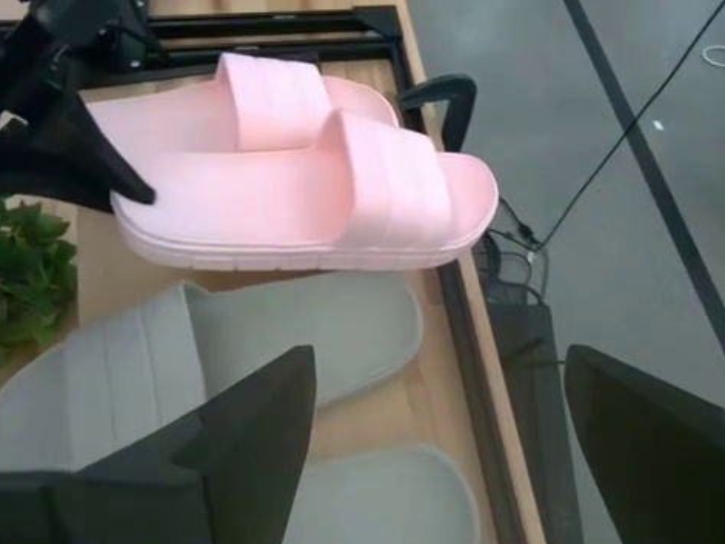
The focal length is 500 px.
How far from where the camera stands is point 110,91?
0.618m

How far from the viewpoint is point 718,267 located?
1.530 m

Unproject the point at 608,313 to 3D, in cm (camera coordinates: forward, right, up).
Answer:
(144.8, 74.7, -12.6)

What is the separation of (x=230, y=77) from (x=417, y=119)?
0.301 meters

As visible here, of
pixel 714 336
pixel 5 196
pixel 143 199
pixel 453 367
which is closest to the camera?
pixel 5 196

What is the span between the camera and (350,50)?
2.131 feet

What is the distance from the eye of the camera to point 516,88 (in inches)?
73.27

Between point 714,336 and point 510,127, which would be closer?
point 714,336

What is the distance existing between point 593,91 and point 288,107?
74.07 inches

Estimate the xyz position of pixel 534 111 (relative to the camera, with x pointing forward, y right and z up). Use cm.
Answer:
(181.1, 64.5, 59.7)

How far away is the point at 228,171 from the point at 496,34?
199.6 centimetres

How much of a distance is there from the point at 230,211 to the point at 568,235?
1468 millimetres

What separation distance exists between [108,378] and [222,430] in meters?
0.231

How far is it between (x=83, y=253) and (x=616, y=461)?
1.217 ft

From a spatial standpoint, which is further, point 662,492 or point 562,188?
point 562,188

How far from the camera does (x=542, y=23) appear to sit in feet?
6.681

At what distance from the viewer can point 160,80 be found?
630mm

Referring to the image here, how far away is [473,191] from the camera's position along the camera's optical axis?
14.19 inches

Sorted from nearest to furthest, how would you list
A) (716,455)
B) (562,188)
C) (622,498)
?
(716,455), (622,498), (562,188)

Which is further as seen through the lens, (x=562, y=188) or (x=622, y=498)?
(x=562, y=188)

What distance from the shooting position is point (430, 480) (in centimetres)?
27.4

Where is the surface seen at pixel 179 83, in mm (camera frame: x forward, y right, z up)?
(629, -224, 231)

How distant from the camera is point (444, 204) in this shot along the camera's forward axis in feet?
1.092
